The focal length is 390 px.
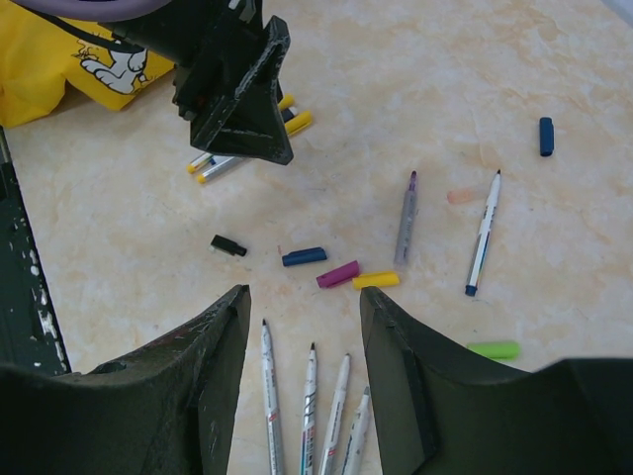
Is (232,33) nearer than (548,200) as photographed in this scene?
Yes

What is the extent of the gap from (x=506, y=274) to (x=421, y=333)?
0.300m

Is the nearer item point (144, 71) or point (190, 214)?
point (190, 214)

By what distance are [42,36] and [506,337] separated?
547 millimetres

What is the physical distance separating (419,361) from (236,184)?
357 mm

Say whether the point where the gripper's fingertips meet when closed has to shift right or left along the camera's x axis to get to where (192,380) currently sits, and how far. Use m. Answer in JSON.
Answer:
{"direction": "left", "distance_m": 0.021}

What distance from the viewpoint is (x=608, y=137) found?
39.7 cm

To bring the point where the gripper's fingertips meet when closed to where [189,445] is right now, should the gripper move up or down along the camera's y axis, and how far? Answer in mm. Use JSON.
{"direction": "down", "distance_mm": 20}

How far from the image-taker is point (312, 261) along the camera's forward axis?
0.371 meters

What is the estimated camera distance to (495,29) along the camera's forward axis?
456 mm

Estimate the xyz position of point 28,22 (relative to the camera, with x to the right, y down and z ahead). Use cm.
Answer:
(-30.6, -23.2, 40.8)

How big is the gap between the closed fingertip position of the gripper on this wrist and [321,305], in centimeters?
21.4

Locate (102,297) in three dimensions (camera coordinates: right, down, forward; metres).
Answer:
(-0.210, 0.056, 0.378)

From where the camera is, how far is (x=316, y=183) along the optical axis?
40.2 centimetres

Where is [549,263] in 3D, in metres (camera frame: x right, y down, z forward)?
(0.216, 0.021, 0.356)

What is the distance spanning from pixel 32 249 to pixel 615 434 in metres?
0.489

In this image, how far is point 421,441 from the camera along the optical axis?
0.070 m

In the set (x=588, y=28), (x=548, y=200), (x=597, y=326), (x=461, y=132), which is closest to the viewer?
(x=597, y=326)

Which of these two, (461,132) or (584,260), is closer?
(584,260)

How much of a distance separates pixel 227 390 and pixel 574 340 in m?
0.336

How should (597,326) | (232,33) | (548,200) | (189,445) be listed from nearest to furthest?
(189,445) → (232,33) → (597,326) → (548,200)

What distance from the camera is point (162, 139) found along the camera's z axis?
43.6 centimetres

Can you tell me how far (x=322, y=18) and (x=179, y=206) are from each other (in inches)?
11.64

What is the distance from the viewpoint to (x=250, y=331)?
1.168ft

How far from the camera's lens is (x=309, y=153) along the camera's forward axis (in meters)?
0.415

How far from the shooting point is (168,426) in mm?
64

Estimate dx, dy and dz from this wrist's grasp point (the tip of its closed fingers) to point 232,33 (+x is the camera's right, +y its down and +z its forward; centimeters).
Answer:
(-4.6, -14.4, 8.1)
